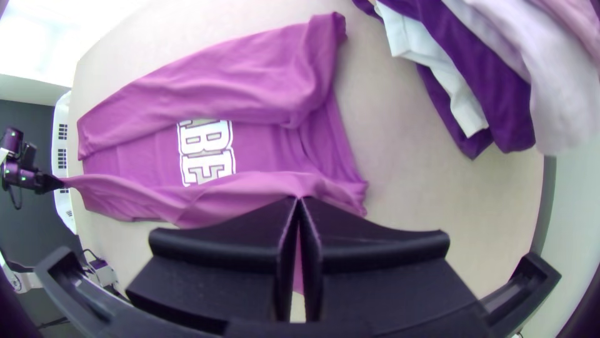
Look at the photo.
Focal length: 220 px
Prompt: When you look at this picture and think about how far things are from the camera, which would you say is nearer, the surface at x=132, y=255 or the surface at x=410, y=177?
A: the surface at x=132, y=255
B: the surface at x=410, y=177
Response: B

Prompt: depth from camera for the surface at x=260, y=218
A: 129 millimetres
B: 64 millimetres
Response: B

Prompt: How far into the scene is the surface at x=441, y=219, counting from the camera?
A: 198 millimetres
B: 365 millimetres
C: 108 millimetres
Response: A

Prompt: If I drew a straight line from the surface at x=453, y=173 to the surface at x=441, y=219, how long would it be?
A: 55 millimetres
B: 80 millimetres
Response: A

Prompt: Guess how far the surface at x=203, y=156 is from the lens.
A: 257 millimetres
B: 137 millimetres
C: 483 millimetres
Response: A

Prompt: So how far away from us is the surface at x=416, y=185 in this picture?
A: 451 millimetres
B: 207 millimetres
C: 95 millimetres
D: 985 millimetres
Response: B

Prompt: What is the depth value of the surface at x=453, y=173?
A: 366 millimetres
B: 197 millimetres
Response: B

